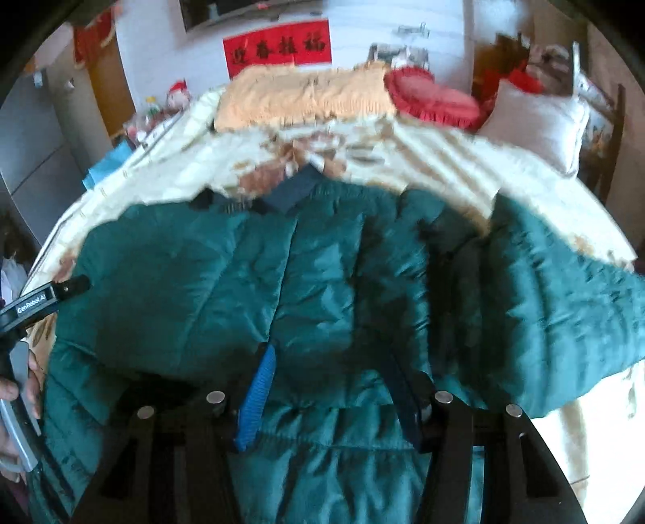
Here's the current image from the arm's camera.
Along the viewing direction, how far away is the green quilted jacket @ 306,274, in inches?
6.3 in

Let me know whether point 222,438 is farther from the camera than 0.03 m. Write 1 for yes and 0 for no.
1

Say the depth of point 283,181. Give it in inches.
9.0 in

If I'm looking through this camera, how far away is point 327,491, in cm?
9.4 cm

